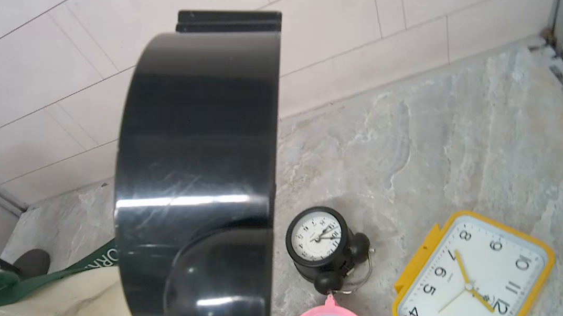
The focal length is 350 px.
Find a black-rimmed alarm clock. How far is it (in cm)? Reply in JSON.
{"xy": [325, 248], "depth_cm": 44.7}
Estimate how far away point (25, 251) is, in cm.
79.1
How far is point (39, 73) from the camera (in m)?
0.661
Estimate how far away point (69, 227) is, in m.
0.777
